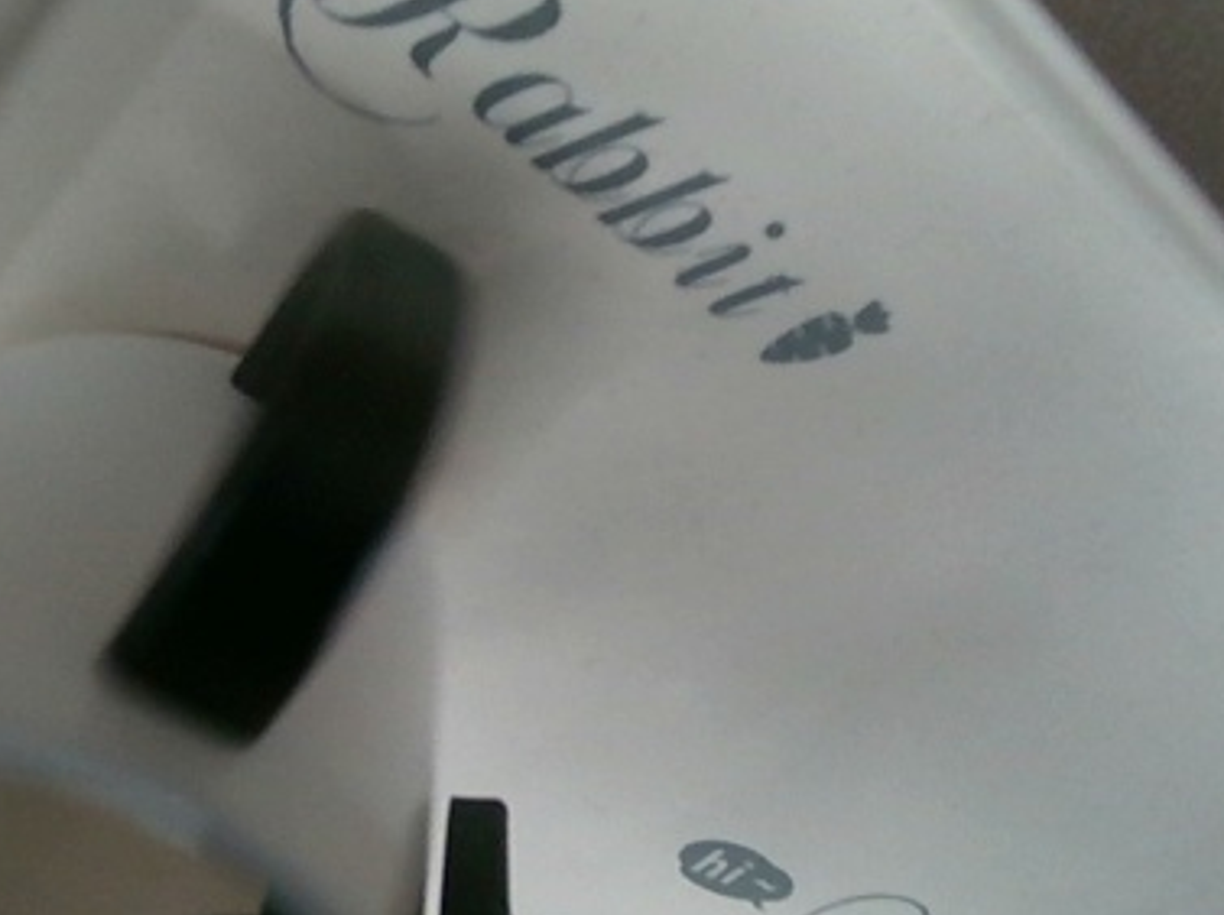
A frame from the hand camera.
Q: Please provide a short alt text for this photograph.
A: A close, tilted view of a pale surface with the word "Rabbit" printed in ornate script, partly covered by dark and light objects.
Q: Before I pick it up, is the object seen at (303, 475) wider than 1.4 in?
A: no
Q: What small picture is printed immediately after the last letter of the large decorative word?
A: A carrot
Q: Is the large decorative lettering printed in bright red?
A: No, the lettering is a dark bluish grey.
